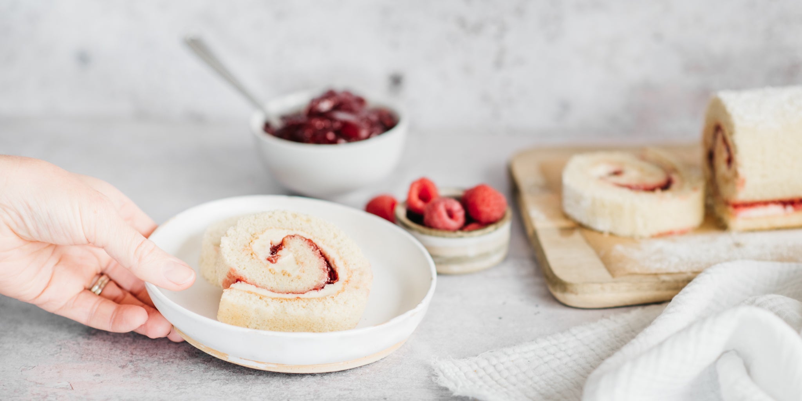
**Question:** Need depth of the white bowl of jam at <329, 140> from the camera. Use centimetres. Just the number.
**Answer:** 63.2

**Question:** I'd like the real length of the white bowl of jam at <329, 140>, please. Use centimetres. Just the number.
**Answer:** 11.1

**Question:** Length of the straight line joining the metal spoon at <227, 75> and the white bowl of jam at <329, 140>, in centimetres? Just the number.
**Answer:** 10.1

